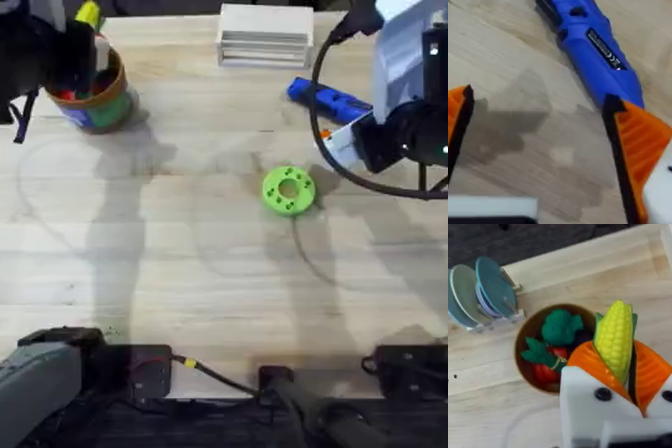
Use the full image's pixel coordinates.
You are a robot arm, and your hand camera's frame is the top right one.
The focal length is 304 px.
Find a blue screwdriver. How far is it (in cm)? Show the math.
Location: (576, 25)
Endpoints: (557, 37), (601, 13)
Size in the image = √((601 - 557)² + (37 - 13)²) = 50 px
Actual size ≈ 4.8 cm
Depth = focal length × actual size / size in the image = 304 × 4.8 / 50 = 29.2 cm
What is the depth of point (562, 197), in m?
0.297
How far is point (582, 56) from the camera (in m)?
0.285
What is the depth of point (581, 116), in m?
0.312
